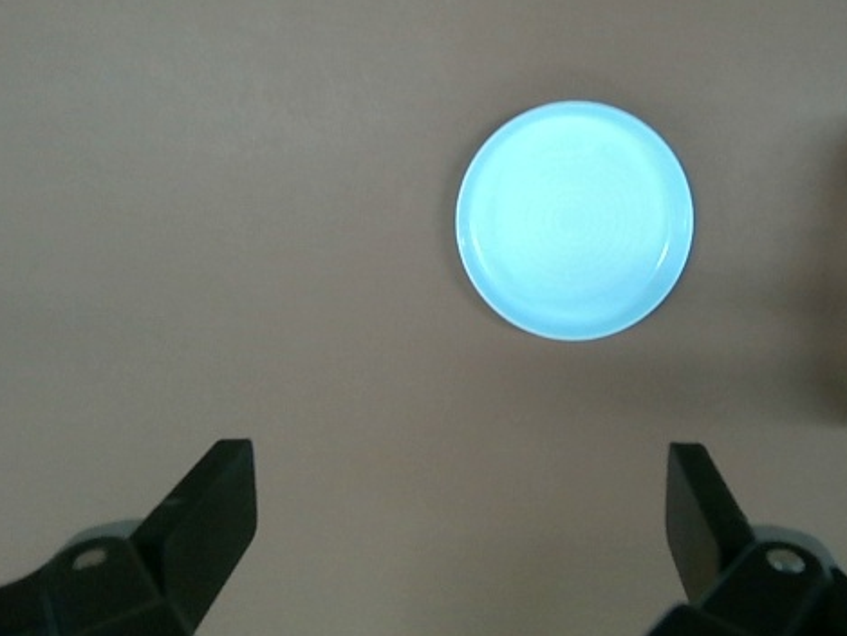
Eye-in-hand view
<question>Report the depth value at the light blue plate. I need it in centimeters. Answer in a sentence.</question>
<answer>The light blue plate sits about 56.1 centimetres away.</answer>
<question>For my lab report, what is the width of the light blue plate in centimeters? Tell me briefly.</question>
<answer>Somewhere near 18.5 centimetres.</answer>
